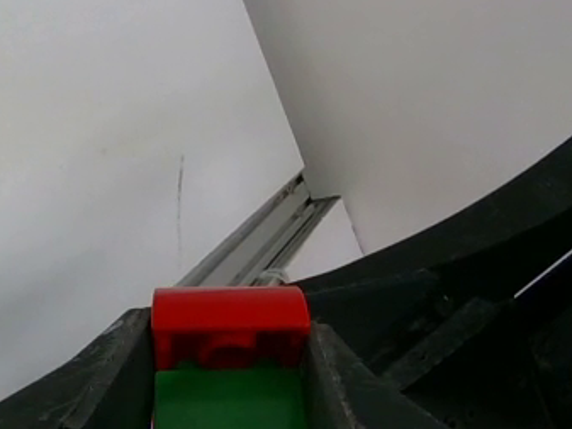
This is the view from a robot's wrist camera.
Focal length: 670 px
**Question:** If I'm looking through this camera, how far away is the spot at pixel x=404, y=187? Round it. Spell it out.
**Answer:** Seventy-eight centimetres

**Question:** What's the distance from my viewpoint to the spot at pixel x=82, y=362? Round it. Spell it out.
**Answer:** Eleven centimetres

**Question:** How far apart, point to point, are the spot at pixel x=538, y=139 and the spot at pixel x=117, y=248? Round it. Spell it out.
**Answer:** Forty-five centimetres

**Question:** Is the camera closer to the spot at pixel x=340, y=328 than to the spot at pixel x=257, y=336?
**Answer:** No

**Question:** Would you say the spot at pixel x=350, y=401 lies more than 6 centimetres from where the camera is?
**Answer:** Yes

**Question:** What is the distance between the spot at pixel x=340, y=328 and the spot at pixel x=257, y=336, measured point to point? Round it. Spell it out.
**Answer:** Five centimetres

